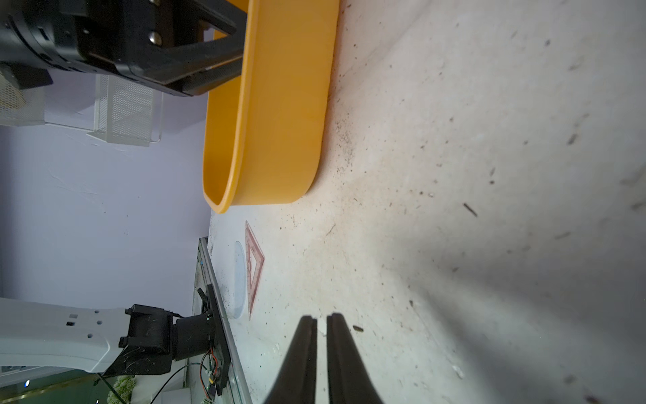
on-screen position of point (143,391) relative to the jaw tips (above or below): below
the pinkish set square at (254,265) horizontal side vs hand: left
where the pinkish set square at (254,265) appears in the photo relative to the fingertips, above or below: above
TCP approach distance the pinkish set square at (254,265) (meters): 0.160
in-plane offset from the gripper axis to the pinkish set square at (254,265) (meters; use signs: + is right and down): (-0.085, 0.113)
